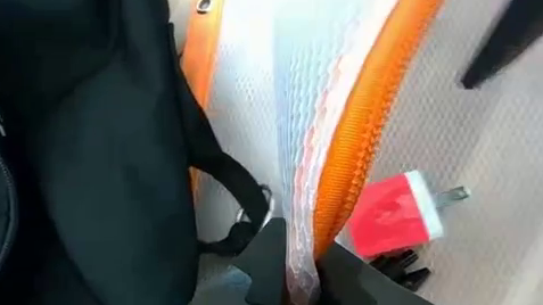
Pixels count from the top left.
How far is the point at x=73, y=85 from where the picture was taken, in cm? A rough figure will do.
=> It's about 23 cm away.
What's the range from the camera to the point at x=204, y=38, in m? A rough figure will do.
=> I'd estimate 0.25 m.
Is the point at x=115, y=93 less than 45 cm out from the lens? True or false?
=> True.
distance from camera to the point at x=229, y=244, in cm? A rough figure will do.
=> Close to 20 cm.
